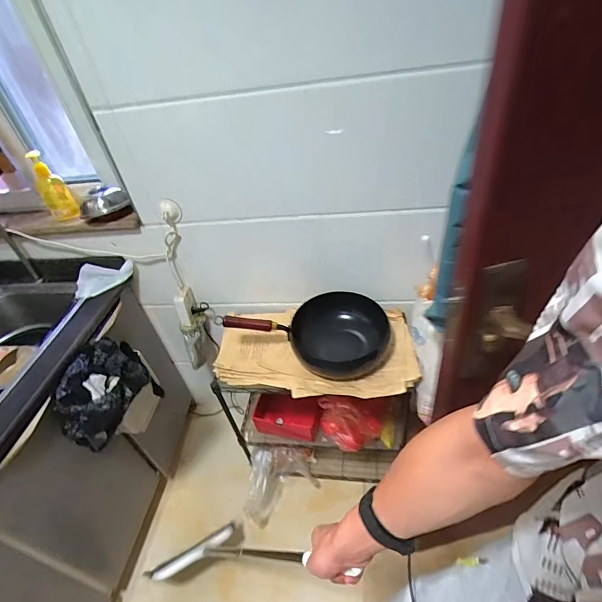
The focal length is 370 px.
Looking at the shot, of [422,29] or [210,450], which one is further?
[210,450]

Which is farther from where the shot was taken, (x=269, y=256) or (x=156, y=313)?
(x=156, y=313)

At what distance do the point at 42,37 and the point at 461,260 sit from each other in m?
1.075

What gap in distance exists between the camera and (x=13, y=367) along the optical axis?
3.452ft

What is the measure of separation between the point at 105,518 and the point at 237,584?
18.57 inches

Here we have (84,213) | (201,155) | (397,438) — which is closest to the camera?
(201,155)

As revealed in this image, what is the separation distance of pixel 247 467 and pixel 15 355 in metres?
0.851

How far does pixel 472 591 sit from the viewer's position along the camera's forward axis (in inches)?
20.02

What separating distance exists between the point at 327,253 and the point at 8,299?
1020 millimetres

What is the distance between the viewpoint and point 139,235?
3.490ft

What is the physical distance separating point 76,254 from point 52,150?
1.019 feet

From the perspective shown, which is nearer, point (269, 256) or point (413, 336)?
point (413, 336)

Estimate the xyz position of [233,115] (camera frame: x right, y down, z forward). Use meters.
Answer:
(-0.143, -0.393, 0.790)

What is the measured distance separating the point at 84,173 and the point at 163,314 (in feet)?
1.615

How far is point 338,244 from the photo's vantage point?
3.387 feet

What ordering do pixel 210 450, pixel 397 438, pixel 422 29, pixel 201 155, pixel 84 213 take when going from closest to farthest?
pixel 422 29 → pixel 201 155 → pixel 84 213 → pixel 397 438 → pixel 210 450

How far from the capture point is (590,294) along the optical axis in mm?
209

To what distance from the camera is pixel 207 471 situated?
1406 mm

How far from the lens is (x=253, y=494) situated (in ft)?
3.874

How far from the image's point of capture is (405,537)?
0.413 metres

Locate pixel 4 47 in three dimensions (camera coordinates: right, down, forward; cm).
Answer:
(-78.4, -66.9, 98.5)

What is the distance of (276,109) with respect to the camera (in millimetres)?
773

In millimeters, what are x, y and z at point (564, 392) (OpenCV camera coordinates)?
(173, 60, 245)
